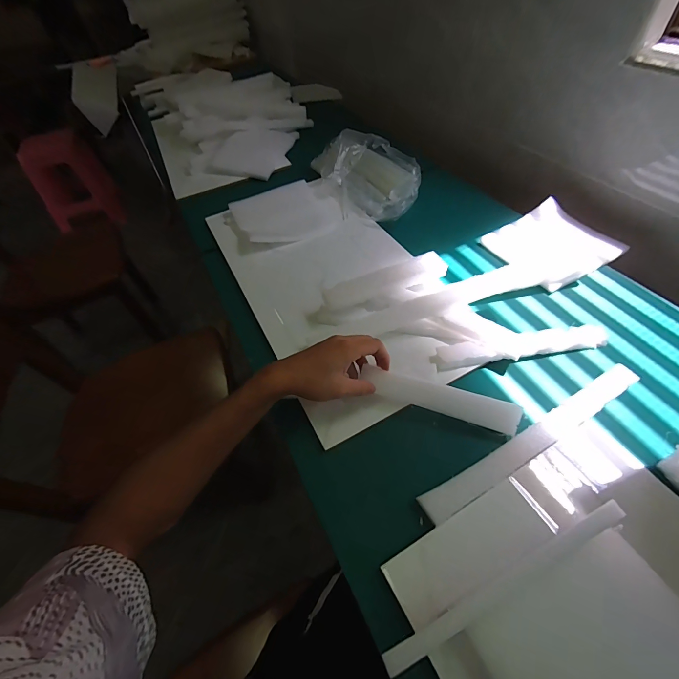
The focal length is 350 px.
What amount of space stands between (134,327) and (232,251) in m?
1.272

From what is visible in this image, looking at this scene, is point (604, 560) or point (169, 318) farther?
point (169, 318)

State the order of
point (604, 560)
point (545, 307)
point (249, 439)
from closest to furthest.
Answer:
point (604, 560) < point (545, 307) < point (249, 439)

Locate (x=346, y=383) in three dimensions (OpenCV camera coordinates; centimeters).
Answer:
(0.8, 5.0, 38.9)

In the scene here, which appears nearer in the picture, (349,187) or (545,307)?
(545,307)

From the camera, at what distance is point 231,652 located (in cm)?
55.3

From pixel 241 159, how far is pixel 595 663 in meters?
1.091

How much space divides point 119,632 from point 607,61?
970 mm

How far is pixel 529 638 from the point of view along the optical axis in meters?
0.280

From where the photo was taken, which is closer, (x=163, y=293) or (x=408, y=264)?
(x=408, y=264)

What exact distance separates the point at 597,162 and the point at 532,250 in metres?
0.226

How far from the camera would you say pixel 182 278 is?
5.936ft

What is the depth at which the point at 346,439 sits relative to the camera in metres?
0.429

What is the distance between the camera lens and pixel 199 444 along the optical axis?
0.354 metres

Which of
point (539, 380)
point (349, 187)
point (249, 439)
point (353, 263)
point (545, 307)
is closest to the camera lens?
point (539, 380)

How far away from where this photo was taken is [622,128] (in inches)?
24.09

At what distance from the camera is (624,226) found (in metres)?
0.666

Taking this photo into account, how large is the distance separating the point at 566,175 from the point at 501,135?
0.700ft

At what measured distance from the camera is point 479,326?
18.96 inches

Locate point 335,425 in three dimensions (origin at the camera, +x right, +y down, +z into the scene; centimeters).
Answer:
(-0.5, 10.8, 43.7)

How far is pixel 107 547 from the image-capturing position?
30.4 centimetres

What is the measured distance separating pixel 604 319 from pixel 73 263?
1676 mm

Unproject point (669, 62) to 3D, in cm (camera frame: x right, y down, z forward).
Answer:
(50.3, -42.2, 52.9)
